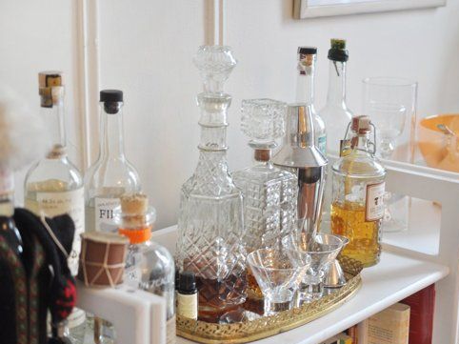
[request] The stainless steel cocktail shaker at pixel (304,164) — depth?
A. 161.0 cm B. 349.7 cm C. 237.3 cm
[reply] A
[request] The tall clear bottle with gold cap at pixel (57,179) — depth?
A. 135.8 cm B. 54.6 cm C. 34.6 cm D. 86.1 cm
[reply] A
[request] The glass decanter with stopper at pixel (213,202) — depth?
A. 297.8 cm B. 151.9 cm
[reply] B
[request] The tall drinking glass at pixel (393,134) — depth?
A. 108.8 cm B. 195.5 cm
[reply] B
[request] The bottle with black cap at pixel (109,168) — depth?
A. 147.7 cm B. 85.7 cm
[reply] A
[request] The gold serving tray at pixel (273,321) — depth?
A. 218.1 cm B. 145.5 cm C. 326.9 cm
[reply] B
